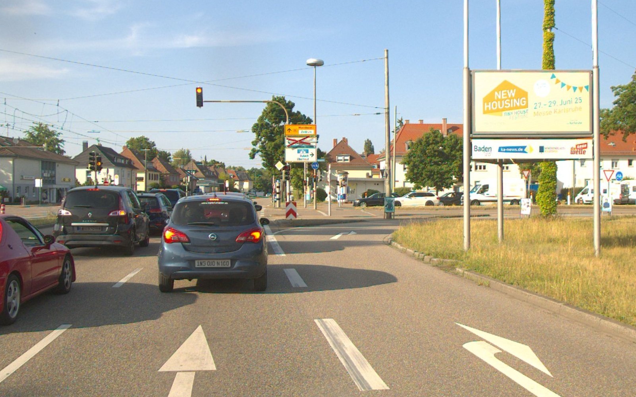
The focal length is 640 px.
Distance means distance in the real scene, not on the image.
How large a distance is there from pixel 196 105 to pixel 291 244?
71.2 ft

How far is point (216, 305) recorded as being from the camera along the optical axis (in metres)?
8.96

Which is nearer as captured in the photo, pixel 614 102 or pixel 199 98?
pixel 199 98

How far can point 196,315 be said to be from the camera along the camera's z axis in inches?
324

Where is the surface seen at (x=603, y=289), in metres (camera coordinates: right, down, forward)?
(4.40, 1.34, 9.77)

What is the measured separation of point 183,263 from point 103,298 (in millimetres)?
1217

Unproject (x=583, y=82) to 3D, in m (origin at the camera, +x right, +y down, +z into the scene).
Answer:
(6.58, -2.75, 15.63)

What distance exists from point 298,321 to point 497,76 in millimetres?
9940

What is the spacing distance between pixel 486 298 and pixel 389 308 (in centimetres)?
186

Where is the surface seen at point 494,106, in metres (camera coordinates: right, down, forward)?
(4.33, -2.15, 15.60)

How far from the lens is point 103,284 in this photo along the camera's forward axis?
10.9 metres

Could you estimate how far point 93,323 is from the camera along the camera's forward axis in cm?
770

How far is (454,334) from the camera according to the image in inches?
283

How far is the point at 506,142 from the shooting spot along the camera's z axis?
15629mm

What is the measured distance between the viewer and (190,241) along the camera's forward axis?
977 cm

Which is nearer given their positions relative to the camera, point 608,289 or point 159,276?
point 608,289

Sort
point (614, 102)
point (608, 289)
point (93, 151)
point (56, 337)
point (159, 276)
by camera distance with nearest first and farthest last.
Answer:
point (56, 337)
point (608, 289)
point (159, 276)
point (93, 151)
point (614, 102)

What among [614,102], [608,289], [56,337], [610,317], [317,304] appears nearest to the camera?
[56,337]

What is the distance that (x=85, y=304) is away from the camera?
29.7 ft

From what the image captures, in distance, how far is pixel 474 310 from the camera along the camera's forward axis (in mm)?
8840

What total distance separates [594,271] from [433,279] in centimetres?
330

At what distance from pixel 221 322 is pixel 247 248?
222 cm

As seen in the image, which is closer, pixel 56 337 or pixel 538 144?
pixel 56 337
